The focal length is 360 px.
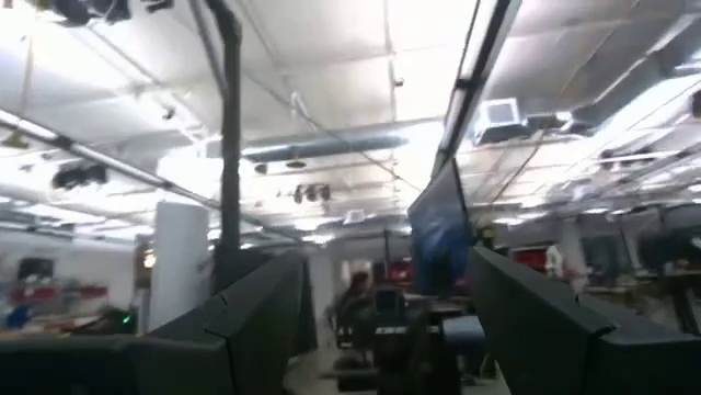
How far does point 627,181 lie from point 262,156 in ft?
16.12

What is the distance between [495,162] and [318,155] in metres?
2.41

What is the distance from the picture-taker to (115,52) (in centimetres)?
264.9

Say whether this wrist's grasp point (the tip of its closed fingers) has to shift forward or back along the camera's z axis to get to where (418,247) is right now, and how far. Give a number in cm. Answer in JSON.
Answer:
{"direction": "forward", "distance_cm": 148.1}

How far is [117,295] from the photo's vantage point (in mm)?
4471

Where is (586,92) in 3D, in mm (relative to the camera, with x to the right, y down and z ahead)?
(2371, -1077, 3559)

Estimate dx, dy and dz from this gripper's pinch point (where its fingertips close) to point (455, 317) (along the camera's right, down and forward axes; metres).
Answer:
(0.427, 0.481, 1.393)

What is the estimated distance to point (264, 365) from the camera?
0.07 m

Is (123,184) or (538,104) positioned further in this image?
(123,184)

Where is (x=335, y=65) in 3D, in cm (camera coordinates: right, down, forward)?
(-13.6, -113.1, 299.7)

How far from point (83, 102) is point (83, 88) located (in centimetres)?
21.0

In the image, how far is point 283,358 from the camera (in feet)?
0.28

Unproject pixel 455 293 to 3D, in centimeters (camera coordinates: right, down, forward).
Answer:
(34.7, 31.5, 119.3)

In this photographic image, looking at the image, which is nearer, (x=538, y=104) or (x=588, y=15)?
(x=588, y=15)

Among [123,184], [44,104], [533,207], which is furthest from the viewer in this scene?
[533,207]

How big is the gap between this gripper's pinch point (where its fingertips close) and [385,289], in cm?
57.2

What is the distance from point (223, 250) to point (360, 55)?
2.51m

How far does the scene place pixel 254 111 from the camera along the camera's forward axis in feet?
11.41

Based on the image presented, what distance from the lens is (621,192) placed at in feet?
16.02

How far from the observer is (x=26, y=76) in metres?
2.75

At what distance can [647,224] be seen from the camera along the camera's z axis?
474.5 centimetres

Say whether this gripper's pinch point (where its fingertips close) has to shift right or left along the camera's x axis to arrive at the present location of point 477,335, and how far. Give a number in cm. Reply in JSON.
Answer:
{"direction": "right", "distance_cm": 38.2}

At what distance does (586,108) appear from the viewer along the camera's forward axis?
380.6 cm

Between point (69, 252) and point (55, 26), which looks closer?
point (55, 26)

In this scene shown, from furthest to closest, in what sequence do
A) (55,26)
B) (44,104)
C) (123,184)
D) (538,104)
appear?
1. (123,184)
2. (538,104)
3. (44,104)
4. (55,26)

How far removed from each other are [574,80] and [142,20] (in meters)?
3.71

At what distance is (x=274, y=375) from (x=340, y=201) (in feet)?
16.43
